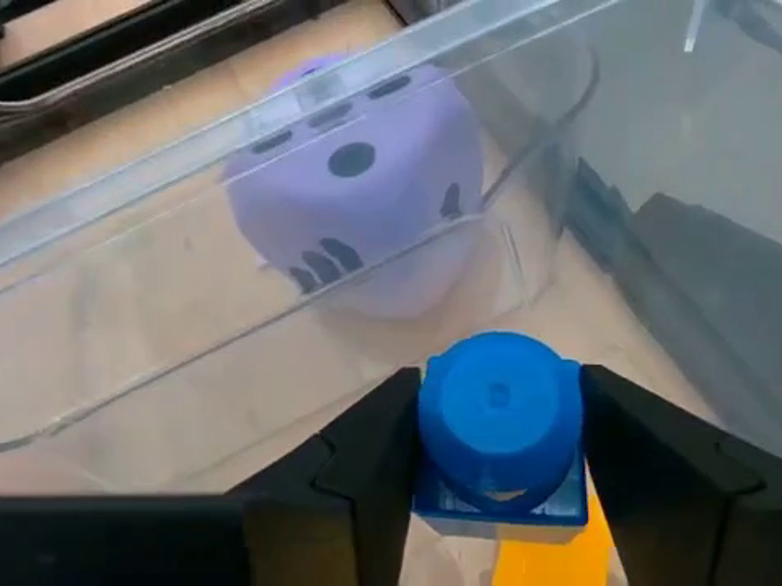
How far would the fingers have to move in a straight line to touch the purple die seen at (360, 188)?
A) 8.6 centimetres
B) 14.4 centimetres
A
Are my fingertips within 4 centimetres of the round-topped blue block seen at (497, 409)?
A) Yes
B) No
A
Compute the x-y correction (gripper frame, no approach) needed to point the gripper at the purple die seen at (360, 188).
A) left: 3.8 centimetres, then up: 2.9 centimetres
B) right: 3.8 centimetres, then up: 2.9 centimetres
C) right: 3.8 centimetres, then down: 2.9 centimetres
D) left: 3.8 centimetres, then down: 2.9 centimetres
A
